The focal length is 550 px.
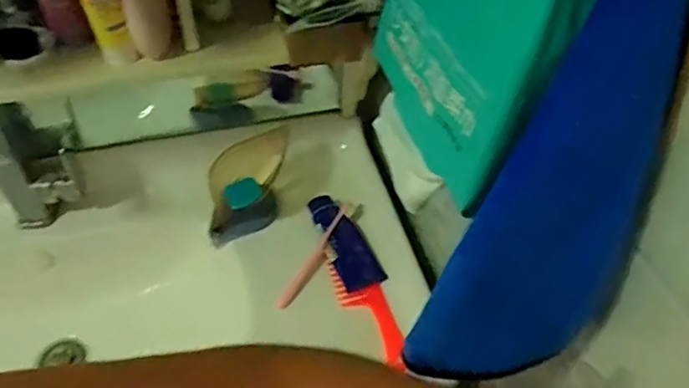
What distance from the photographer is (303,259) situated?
77.7cm

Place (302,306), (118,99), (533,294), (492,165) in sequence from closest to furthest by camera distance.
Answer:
(492,165)
(533,294)
(302,306)
(118,99)

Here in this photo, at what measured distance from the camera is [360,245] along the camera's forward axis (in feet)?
2.539

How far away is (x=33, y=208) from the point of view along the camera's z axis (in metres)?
0.796

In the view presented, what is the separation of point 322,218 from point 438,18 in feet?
1.504

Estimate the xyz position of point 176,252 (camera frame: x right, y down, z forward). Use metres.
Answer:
(-0.271, 0.095, 0.888)

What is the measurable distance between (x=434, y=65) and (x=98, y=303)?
695 mm

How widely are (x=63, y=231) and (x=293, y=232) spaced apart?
1.161 feet

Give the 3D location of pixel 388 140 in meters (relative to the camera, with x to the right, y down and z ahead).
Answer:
(0.039, -0.047, 0.485)

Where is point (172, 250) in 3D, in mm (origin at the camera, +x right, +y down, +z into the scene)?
(-276, 91, 886)

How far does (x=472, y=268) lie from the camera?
386 mm

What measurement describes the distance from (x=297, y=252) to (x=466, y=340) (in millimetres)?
398

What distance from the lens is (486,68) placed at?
1.097 feet

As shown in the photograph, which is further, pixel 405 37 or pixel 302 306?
pixel 302 306

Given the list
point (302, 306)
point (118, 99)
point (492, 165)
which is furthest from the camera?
point (118, 99)

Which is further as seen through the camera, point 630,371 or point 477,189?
point 630,371

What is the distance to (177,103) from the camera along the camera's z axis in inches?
44.25

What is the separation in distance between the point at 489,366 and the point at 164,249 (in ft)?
2.008

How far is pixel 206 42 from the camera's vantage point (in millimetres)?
658

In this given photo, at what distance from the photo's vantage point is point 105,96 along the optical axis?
100.0cm

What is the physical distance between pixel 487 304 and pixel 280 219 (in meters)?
0.471

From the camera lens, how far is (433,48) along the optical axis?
1.297 ft

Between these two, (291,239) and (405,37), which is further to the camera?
(291,239)
